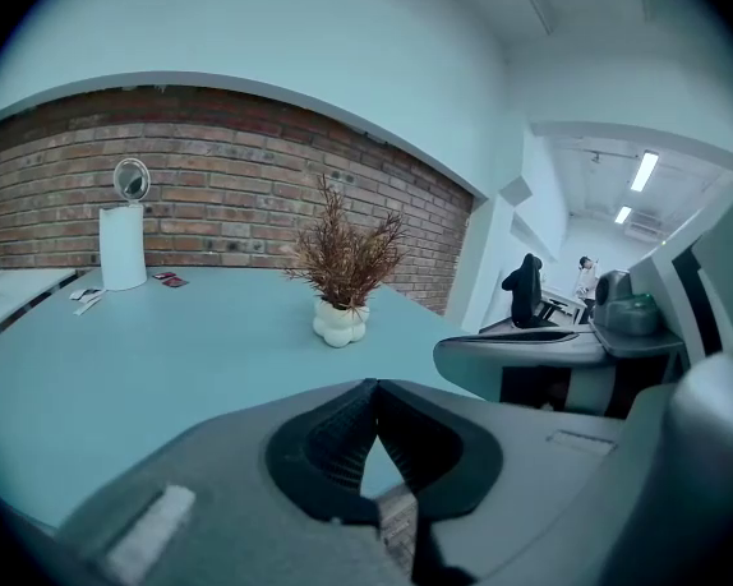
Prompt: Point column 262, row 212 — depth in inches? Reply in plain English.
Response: Point column 262, row 212 lies at roughly 25.5 inches from the camera.

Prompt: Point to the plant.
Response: column 342, row 249

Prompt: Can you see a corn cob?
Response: Nope.

